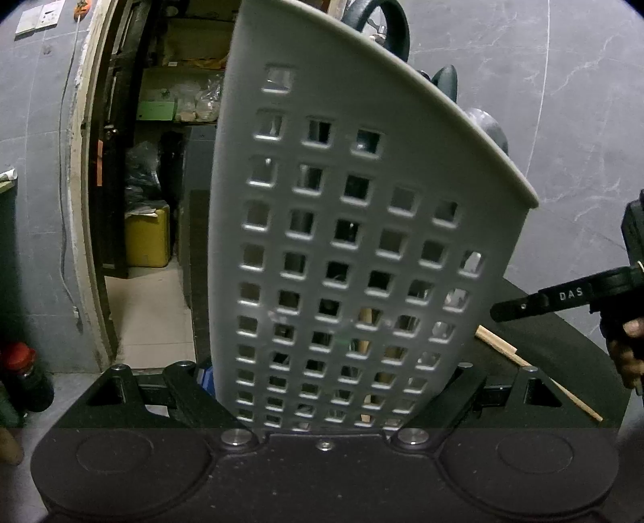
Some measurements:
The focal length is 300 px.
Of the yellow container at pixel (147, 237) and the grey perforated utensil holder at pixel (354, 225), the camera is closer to the grey perforated utensil holder.
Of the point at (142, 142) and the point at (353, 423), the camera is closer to the point at (353, 423).
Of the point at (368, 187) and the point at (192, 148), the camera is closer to the point at (368, 187).
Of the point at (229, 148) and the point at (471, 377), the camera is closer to the point at (229, 148).
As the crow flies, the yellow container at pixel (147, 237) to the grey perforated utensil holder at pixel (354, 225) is 1784 mm.
